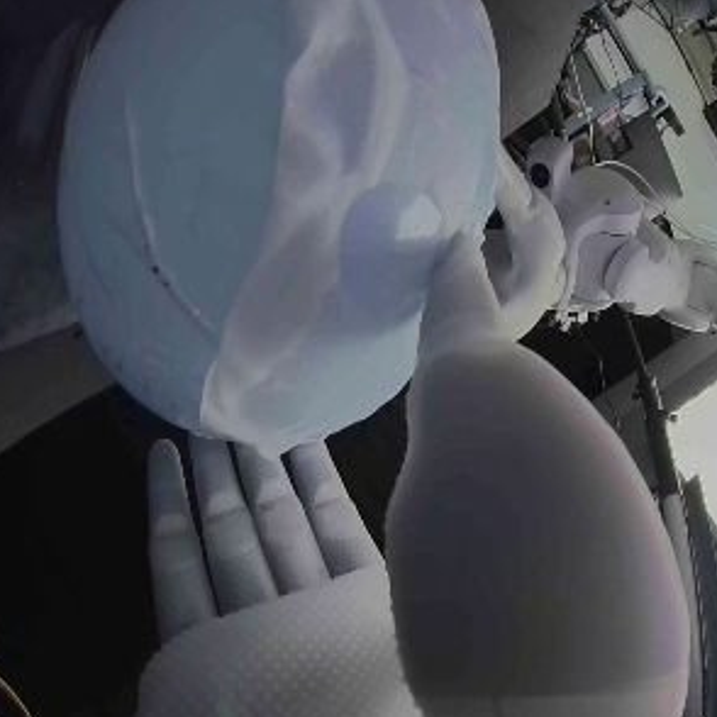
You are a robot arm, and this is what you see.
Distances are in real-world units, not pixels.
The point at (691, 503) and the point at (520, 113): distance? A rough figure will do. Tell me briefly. Roughly 0.63 m.
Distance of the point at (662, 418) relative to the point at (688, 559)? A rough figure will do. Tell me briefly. 0.25 m or so.
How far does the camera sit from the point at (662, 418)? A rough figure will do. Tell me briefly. I'd say 0.48 m.
